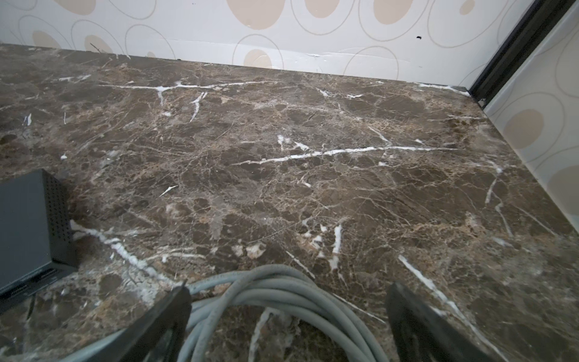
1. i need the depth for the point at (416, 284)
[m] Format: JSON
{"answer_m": 0.161}
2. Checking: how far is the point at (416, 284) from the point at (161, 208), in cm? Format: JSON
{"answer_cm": 23.1}
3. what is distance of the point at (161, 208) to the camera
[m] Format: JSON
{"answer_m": 0.193}
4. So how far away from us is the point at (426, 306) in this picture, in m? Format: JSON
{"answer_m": 0.077}
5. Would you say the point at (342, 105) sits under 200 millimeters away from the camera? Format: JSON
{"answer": false}
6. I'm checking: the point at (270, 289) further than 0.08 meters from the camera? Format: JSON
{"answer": true}
